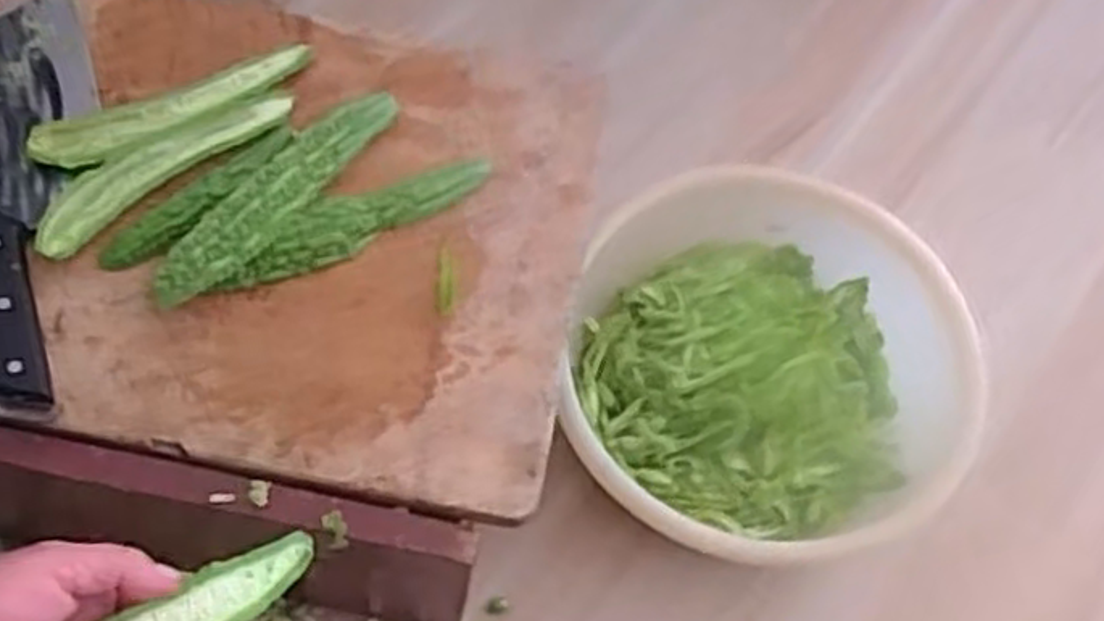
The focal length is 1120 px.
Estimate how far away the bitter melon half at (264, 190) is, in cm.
64.4
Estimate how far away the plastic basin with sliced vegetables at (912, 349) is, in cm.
82.6
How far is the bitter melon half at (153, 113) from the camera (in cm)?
67.3
